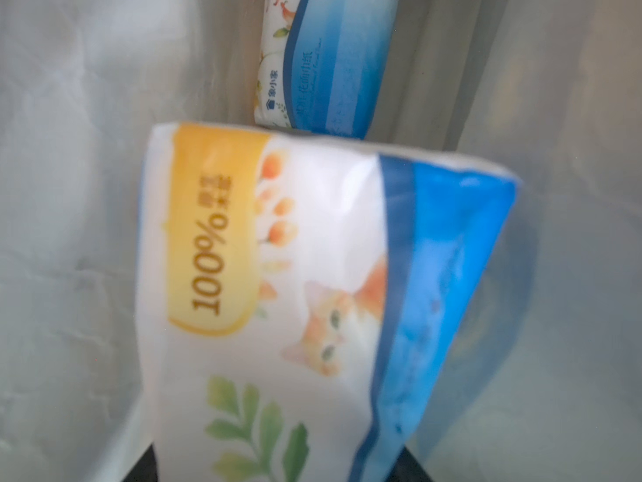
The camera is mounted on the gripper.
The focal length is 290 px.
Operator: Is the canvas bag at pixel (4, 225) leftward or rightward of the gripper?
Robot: Easy: left.
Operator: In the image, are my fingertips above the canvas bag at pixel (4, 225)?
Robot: No.
